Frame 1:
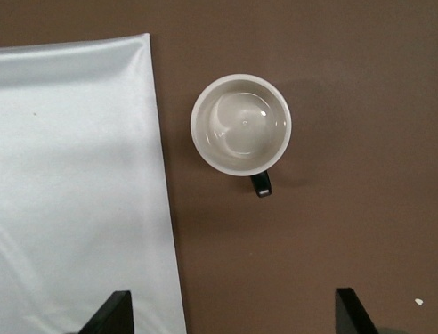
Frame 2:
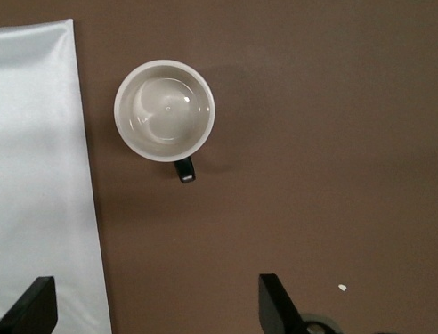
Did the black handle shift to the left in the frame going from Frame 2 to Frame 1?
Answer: No
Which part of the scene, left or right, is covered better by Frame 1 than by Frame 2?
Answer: Left
